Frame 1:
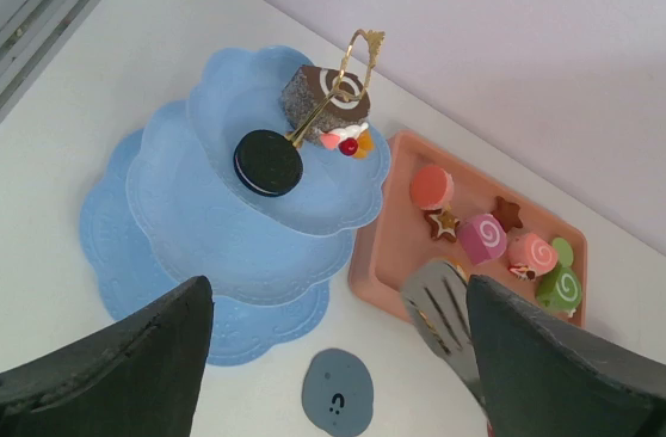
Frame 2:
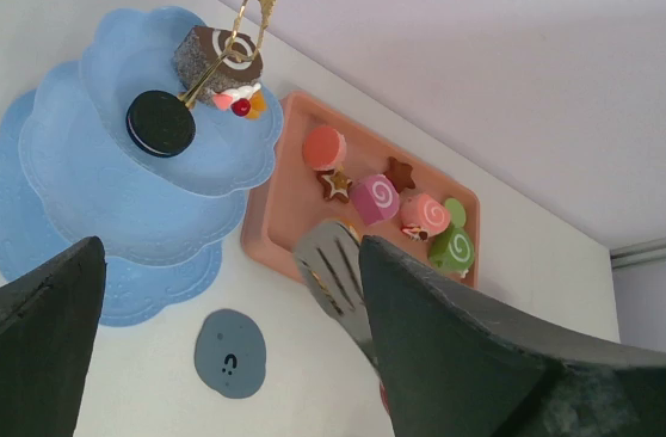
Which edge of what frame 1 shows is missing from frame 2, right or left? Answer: Left.
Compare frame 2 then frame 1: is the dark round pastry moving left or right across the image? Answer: Right.
